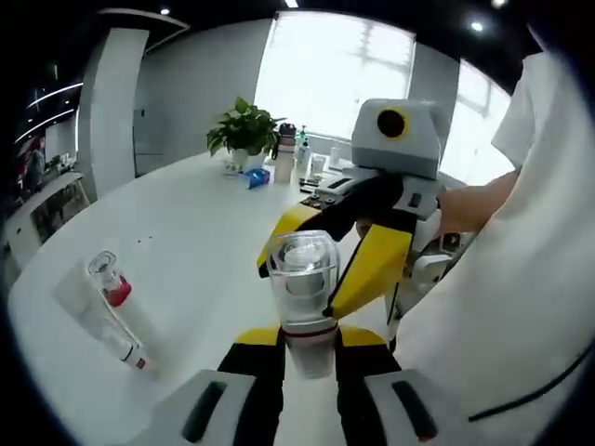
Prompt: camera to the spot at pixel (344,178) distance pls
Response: Somewhere near 15.4 centimetres.

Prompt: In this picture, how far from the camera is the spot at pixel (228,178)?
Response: The depth is 80.6 centimetres.

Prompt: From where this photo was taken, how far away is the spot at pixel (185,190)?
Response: It's 64.7 centimetres away.

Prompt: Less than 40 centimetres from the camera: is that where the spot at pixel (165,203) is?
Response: No

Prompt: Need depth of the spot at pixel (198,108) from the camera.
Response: Estimated at 184.6 centimetres.

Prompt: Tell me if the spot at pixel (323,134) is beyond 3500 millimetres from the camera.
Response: No

